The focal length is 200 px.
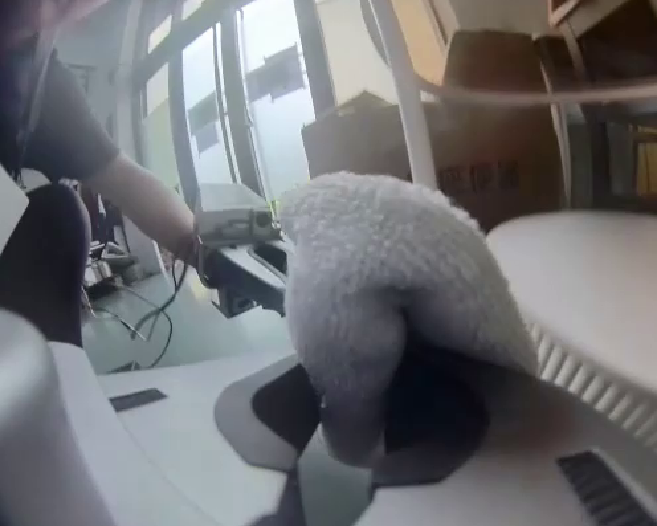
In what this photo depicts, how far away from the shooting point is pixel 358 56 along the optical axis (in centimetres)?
97.9

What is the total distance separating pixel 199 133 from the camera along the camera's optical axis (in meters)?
1.63

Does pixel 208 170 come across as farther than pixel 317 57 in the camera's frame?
Yes

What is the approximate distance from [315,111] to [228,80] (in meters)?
0.99

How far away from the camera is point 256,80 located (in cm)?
129.1

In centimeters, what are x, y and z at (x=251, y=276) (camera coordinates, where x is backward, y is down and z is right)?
(-19.2, 1.4, -7.5)

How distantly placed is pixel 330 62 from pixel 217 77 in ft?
3.80

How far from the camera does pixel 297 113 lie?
1351mm

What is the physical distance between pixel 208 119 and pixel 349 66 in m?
1.43

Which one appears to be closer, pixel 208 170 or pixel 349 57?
pixel 349 57

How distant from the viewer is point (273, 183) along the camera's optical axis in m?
1.66

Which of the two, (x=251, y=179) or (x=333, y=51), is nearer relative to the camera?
(x=333, y=51)

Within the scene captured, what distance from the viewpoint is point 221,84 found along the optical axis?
4.461 ft

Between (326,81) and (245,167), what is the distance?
101.9 cm

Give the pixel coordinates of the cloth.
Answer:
(390, 284)

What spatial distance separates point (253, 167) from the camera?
163.9 centimetres

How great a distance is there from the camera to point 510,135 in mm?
337

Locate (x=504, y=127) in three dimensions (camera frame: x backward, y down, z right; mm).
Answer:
(-333, -345, 457)
